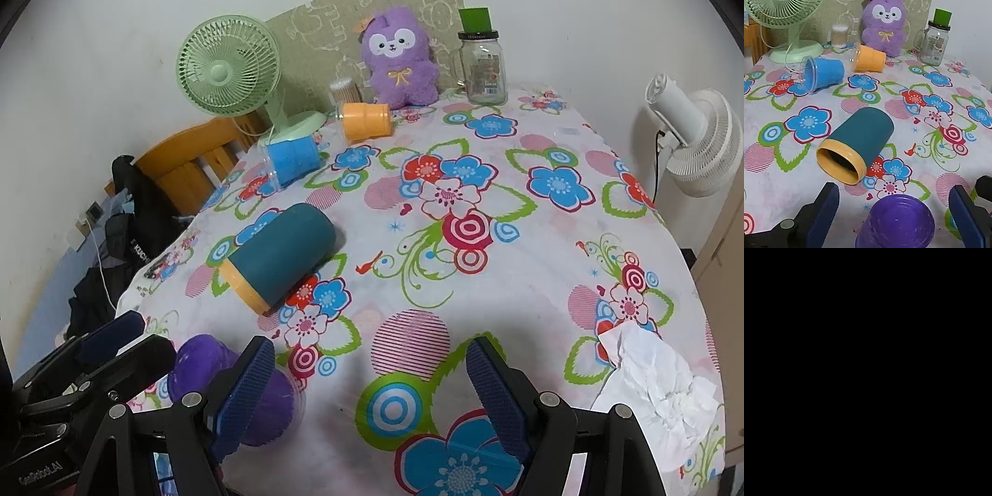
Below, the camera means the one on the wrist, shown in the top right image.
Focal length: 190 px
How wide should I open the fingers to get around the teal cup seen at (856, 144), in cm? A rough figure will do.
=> 6 cm
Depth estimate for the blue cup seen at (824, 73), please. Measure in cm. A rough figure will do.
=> 36 cm
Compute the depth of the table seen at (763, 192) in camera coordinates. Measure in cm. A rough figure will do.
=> 20 cm
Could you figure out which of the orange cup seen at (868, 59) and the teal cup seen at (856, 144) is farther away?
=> the orange cup
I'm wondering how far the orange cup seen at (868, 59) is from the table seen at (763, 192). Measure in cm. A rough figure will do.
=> 37 cm
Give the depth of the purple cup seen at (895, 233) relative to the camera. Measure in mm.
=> 128 mm
